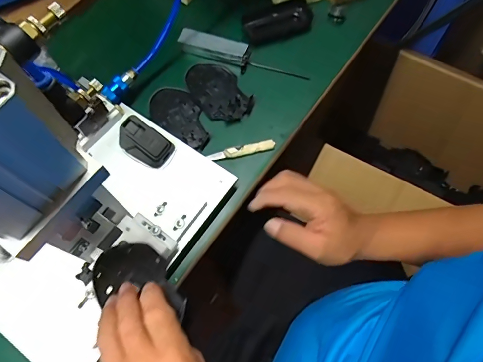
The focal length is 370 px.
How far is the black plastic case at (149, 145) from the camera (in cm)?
47.2
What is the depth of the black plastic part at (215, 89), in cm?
54.9
